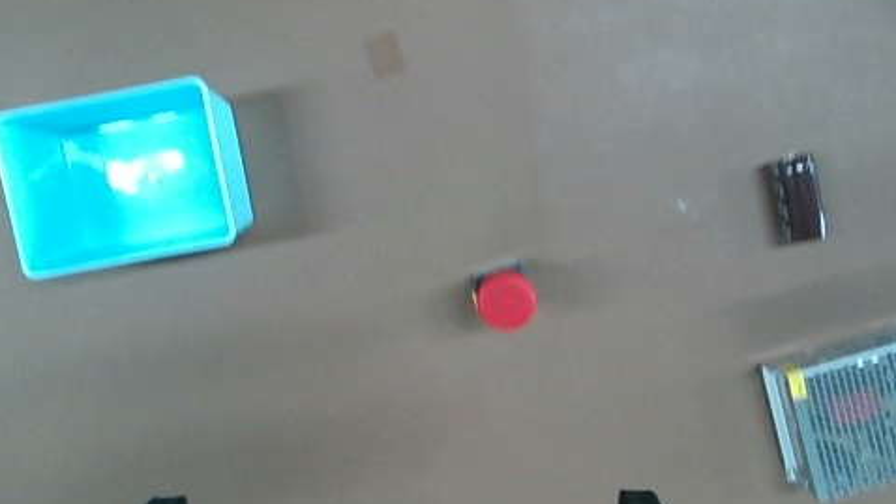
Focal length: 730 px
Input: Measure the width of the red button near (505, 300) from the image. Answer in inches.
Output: 1.6 inches
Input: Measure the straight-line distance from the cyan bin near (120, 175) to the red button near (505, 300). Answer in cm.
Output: 30.4 centimeters
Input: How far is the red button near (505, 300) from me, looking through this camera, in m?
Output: 0.473 meters
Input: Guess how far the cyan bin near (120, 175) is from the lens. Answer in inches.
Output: 21.3 inches
